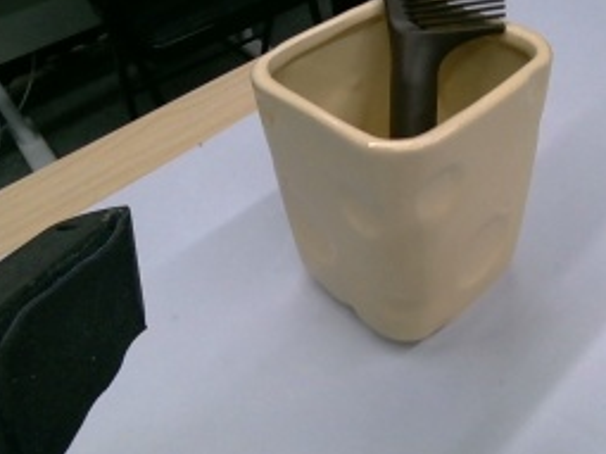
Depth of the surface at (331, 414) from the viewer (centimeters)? The surface at (331, 414) sits about 20.4 centimeters away.
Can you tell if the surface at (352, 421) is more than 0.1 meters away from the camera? Yes.
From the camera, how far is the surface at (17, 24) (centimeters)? Maybe 135.8 centimeters.
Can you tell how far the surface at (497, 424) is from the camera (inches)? Looks like 7.4 inches.
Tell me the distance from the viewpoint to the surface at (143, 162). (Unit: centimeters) Its depth is about 37.4 centimeters.
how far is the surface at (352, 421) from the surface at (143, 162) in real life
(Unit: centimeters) About 24.9 centimeters apart.
